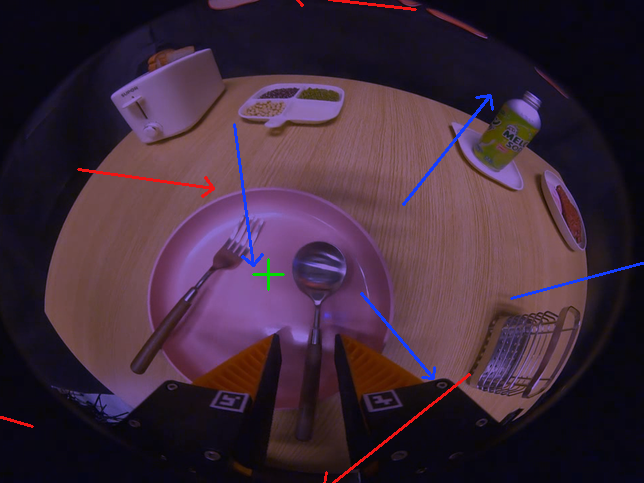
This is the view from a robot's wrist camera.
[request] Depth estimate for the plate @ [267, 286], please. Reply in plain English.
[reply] The z-distance from the camera to the plate @ [267, 286] is 17.8 centimetres.
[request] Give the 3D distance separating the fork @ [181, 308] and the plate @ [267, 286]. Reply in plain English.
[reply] The segment joining the fork @ [181, 308] and the plate @ [267, 286] has a length of 7.8 centimetres.
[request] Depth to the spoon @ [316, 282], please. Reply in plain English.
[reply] The range from the camera to the spoon @ [316, 282] is 15.8 centimetres.
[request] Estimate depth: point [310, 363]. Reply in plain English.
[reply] From where the picture was taken, point [310, 363] is about 13.3 centimetres away.
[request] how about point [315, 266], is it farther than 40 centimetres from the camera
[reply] No.
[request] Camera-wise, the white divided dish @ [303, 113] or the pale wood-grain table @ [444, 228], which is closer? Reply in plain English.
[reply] In the comparison between the white divided dish @ [303, 113] and the pale wood-grain table @ [444, 228], the closer to the camera is the pale wood-grain table.
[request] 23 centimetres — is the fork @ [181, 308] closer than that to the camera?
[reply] Yes.
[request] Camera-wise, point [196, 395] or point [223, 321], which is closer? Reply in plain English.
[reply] Of the two, point [196, 395] and point [223, 321], the one nearest the camera is point [196, 395].
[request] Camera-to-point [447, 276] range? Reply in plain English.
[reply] The distance from the camera to point [447, 276] comes out to 18.8 centimetres.
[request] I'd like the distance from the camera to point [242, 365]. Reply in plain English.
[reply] Point [242, 365] appears at a camera distance of 9.6 centimetres.
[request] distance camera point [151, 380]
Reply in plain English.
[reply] The depth at point [151, 380] is 14.0 centimetres.
